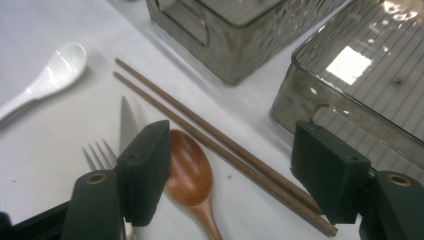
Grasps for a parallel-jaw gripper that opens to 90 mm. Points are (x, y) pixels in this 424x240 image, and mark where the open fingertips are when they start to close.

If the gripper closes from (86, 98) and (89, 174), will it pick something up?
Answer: No

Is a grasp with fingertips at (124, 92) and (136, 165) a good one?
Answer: Yes

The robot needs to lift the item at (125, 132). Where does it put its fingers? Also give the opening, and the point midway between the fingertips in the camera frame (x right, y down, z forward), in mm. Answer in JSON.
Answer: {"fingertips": [[112, 128], [151, 123]], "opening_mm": 36, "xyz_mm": [-74, 5, 203]}

